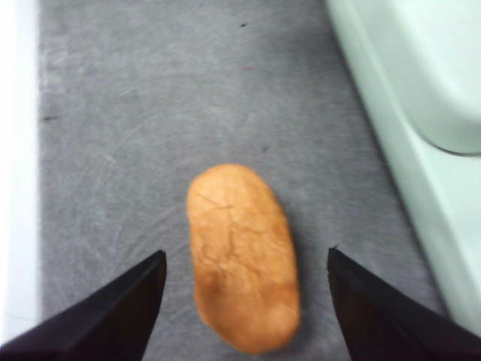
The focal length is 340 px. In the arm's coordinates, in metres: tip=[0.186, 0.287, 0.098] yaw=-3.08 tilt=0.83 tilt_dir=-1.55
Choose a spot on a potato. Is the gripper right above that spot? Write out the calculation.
Potato: pixel (242, 256)
Spot straight below the gripper: (245, 273)
Gap right in the picture ≈ -0.001 m
Gap up in the picture ≈ 0.007 m
Picture right, in the arm's axes = (cos(yaw), sin(yaw)) = (cos(-3.08), sin(-3.08)) = (-0.998, -0.062)
Picture up, in the arm's axes = (-sin(yaw), cos(yaw)) = (0.062, -0.998)
Move = gap right * picture right + gap up * picture up = -0.001 * (-0.998, -0.062) + 0.007 * (0.062, -0.998) = (0.001, -0.007) m
New position = tip + move = (0.186, 0.287) + (0.001, -0.007) = (0.187, 0.280) m
Distance to move = sqrt(0.001^2 + (-0.007)^2) = 0.007 m
Lined up (within 0.02 m)? 0.007 < 0.02, so yes
